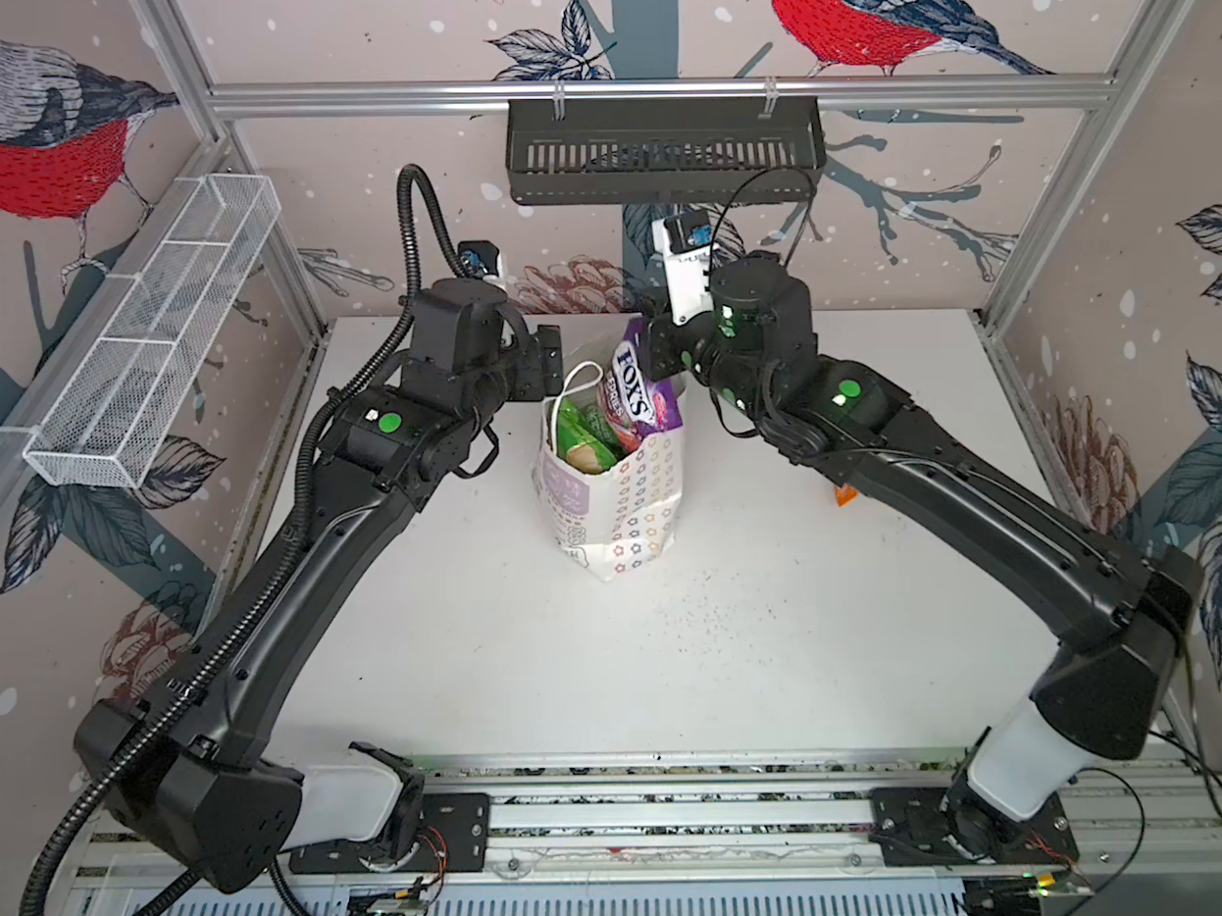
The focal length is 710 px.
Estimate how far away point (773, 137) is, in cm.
95.6
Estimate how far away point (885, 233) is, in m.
1.152
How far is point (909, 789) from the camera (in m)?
0.764
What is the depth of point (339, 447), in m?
0.482
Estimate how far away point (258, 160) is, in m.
1.023
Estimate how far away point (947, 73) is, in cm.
94.7
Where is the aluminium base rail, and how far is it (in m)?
(737, 820), 0.761 m
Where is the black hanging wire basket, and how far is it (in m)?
(557, 157), 0.950 m
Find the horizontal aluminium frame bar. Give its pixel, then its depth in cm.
(516, 96), 95.2 cm
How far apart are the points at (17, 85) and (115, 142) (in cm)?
12.5
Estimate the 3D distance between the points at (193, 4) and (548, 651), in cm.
90.8
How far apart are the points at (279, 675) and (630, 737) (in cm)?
45.4
